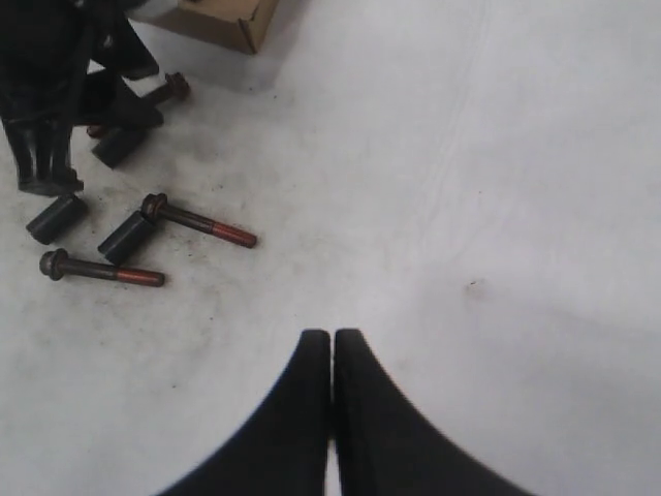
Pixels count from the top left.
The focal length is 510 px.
Who's closer to the camera, the spot at pixel [471, 442] or the spot at pixel [353, 81]?
=> The spot at pixel [471, 442]
I want to know how far the spot at pixel [20, 374] is from the camera.
=> Approximately 12.4 in
From the camera, how far is the spot at pixel [586, 156]?
=> Approximately 12.8 in
Can you tell how far the spot at pixel [259, 231] is from the camera?
=> Approximately 12.9 in
What's the distance between the spot at pixel [259, 231] and the spot at pixel [353, 81]?
=> Approximately 4.8 in
Please verify whether the lens is less than 5.6 in from the spot at pixel [187, 161]. Answer yes or no.
=> No
